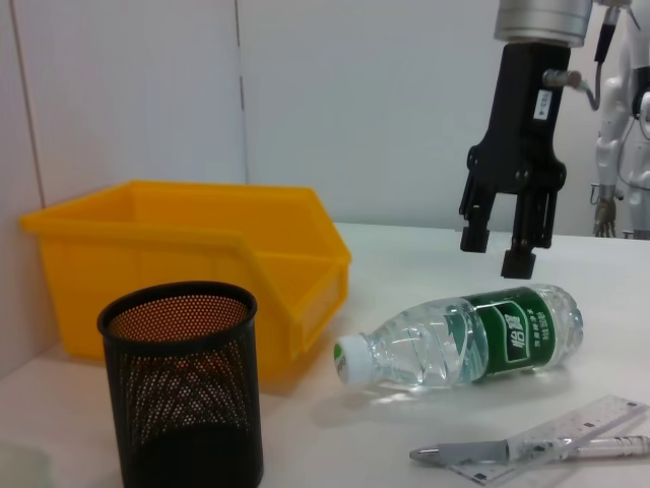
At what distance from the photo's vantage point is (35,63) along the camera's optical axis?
1.602ft

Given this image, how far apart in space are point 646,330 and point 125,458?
42.3cm

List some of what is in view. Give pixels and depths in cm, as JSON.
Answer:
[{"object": "trash can", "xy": [203, 254], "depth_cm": 42.7}]

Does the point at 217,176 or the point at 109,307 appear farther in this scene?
the point at 217,176

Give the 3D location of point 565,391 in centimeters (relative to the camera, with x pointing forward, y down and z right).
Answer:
(43.4, 10.1, 17.2)

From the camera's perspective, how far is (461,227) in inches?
33.08

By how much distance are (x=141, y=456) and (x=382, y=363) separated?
16.8 cm

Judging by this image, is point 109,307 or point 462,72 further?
point 462,72

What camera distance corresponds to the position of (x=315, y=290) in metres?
0.461

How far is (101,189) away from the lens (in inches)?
22.64

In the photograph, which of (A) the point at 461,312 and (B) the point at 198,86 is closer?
(A) the point at 461,312

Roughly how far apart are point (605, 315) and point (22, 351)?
0.492 metres

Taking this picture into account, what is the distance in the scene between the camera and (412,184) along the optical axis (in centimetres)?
84.0

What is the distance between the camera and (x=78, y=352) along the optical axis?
1.656 feet

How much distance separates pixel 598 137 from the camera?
216.9cm

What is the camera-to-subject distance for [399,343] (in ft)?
1.390

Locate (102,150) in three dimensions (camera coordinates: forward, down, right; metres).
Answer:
(0.574, -0.088, -0.199)
